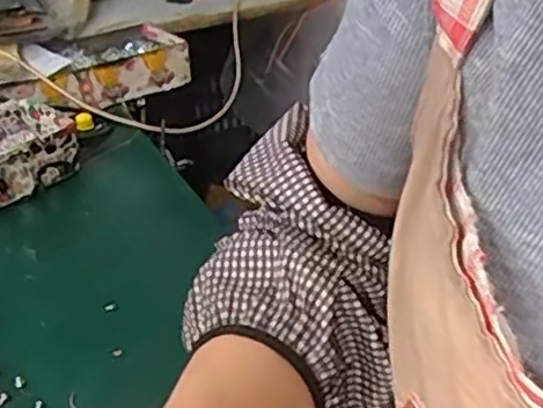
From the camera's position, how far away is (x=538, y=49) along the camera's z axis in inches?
7.77

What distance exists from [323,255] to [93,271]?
0.301 meters

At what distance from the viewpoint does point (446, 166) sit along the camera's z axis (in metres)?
0.210

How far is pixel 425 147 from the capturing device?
0.784ft

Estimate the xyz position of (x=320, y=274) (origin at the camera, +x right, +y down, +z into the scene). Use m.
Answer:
(0.021, 0.031, 0.309)

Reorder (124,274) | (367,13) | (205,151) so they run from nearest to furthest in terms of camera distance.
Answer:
(367,13) → (124,274) → (205,151)

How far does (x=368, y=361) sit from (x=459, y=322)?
13.1 cm

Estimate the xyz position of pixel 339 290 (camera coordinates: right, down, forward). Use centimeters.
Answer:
(2.9, 3.8, 31.0)

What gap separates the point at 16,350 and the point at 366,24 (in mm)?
343

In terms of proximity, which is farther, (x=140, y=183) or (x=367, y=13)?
(x=140, y=183)

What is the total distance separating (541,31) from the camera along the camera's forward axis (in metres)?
0.197

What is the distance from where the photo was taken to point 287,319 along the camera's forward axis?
30.3 cm

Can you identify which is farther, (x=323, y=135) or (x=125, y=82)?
(x=125, y=82)

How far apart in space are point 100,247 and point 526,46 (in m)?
0.466

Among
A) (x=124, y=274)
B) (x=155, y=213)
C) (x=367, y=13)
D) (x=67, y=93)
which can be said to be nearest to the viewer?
(x=367, y=13)

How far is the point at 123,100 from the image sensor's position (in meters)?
0.826

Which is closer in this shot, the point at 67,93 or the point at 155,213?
the point at 155,213

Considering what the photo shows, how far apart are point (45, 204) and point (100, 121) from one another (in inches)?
6.23

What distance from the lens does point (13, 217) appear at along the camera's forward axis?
2.097 feet

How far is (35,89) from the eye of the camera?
29.74 inches

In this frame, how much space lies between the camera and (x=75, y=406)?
1.470 feet

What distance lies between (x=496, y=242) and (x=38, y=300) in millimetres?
413

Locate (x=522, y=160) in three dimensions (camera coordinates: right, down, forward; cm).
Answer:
(6.9, -1.2, 20.1)
